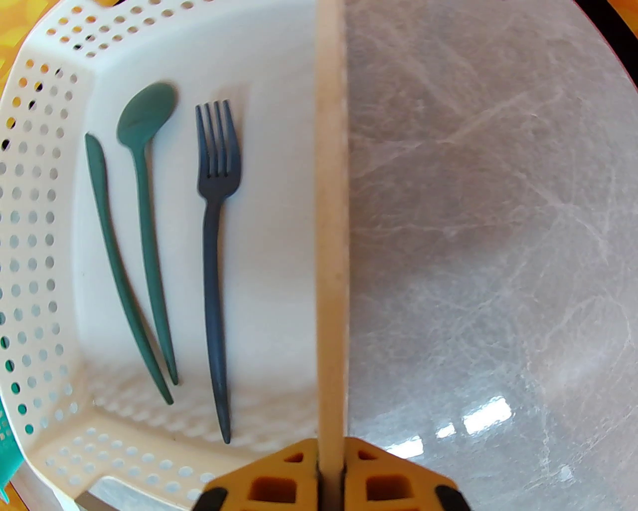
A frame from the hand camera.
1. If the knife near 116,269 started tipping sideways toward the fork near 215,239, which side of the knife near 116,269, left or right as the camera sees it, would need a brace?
right
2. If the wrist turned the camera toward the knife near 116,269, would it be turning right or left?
left
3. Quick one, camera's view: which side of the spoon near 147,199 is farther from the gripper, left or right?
left
